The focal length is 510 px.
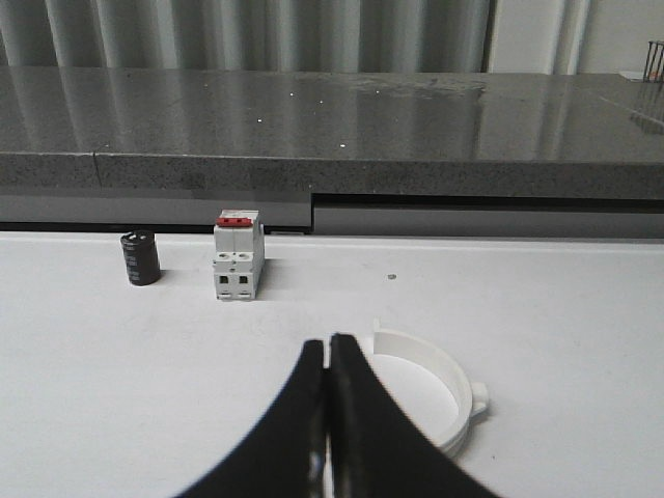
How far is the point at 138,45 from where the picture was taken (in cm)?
106.4

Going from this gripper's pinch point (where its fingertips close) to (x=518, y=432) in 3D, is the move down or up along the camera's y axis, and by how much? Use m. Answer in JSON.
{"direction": "down", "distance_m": 0.096}

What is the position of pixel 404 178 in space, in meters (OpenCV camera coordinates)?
(0.081, -0.062, 0.545)

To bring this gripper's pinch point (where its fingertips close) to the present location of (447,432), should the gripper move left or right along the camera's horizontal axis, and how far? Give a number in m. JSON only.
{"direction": "right", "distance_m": 0.069}

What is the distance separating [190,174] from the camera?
1.808ft

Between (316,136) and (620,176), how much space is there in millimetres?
333

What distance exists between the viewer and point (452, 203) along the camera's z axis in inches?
23.22

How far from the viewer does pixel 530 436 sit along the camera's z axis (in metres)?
0.33

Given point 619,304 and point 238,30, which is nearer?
point 619,304

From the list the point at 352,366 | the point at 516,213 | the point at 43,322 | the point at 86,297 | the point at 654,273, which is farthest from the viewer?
the point at 516,213

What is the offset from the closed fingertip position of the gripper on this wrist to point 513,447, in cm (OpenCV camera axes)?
(11.3, 10.1, 20.9)

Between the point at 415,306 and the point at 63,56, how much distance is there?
95.9 cm

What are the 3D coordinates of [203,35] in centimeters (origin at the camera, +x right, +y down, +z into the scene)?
(-25.7, -41.3, 105.8)

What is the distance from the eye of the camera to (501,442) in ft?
1.08

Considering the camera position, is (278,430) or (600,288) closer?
(278,430)

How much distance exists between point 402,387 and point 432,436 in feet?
0.16

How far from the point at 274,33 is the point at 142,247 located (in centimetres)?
70.3

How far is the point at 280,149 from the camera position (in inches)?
22.35

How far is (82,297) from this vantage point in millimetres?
480

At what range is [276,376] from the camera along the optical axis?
1.258ft

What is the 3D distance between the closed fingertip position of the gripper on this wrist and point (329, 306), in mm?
351

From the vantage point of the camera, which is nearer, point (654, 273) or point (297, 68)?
point (654, 273)

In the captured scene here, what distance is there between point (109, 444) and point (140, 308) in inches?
6.05

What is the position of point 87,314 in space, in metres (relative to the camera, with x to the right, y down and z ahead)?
(-0.212, 0.069, 0.454)

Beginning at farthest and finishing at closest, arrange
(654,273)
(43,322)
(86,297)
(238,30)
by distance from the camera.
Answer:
(238,30) → (654,273) → (86,297) → (43,322)

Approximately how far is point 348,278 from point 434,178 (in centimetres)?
14.3

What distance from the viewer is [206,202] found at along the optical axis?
1.896 feet
